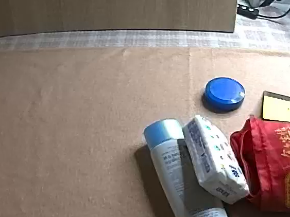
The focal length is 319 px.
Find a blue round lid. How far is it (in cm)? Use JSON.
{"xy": [224, 93], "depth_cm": 41.1}
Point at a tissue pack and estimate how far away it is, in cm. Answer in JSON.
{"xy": [213, 161], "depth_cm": 28.2}
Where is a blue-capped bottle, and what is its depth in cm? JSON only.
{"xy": [187, 190], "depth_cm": 30.0}
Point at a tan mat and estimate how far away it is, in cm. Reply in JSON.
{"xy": [25, 144], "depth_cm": 36.5}
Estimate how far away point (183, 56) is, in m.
0.480
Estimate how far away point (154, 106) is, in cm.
40.9
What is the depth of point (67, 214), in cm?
30.9
